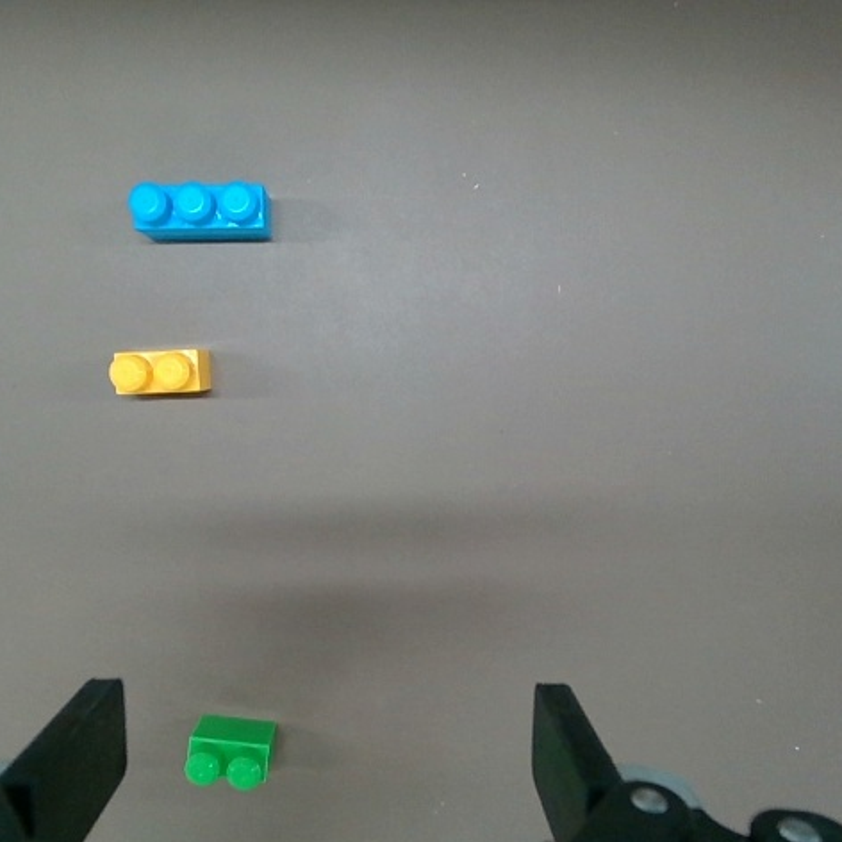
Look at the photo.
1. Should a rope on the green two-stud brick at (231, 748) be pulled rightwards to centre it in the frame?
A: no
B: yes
B
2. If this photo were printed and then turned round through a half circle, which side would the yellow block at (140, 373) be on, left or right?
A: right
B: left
A
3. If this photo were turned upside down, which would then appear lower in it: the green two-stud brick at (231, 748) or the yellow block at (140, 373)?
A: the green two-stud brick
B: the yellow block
B
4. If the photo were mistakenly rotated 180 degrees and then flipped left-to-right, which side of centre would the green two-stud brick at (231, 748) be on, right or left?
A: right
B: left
B
